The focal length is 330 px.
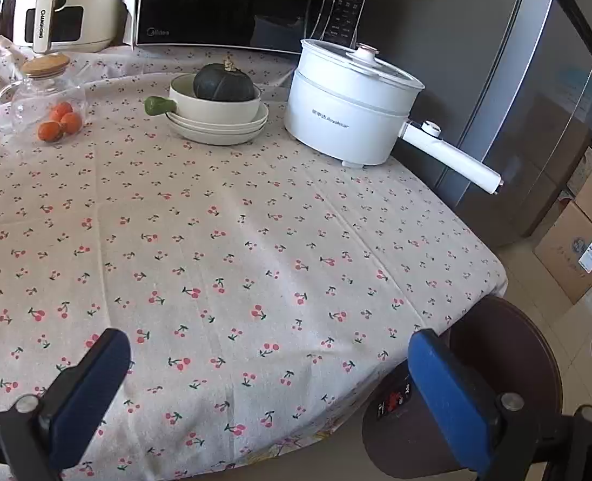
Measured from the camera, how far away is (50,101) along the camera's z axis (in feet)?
1.403

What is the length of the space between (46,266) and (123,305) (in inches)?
3.88

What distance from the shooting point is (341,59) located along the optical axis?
442 mm

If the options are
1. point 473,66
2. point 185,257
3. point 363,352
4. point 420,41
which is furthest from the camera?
point 420,41

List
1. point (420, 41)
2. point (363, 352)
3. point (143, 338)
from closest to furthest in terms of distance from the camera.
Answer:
point (143, 338) → point (363, 352) → point (420, 41)

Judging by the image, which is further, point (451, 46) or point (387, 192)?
point (451, 46)

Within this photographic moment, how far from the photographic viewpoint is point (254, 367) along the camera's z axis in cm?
25.2

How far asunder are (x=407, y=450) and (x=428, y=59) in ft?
2.571

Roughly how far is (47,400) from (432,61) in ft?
2.713

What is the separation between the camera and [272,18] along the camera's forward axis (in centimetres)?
53.8

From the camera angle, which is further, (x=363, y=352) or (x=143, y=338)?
(x=363, y=352)

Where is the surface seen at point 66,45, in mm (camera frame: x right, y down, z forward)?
(-432, -380, 442)

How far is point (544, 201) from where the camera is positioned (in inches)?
39.22

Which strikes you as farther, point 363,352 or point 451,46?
point 451,46

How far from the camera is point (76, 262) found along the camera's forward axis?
0.917 feet

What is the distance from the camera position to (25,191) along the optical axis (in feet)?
1.040

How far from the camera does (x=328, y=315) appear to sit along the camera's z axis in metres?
0.311

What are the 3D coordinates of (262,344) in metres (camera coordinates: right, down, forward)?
(-0.029, 0.091, 0.279)

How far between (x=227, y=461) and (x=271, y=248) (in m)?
0.223

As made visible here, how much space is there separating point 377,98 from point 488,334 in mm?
427

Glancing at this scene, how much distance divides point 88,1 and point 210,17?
24.9 centimetres

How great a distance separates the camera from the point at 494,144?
0.560 m

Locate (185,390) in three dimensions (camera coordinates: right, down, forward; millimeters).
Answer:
(-81, 112, 220)
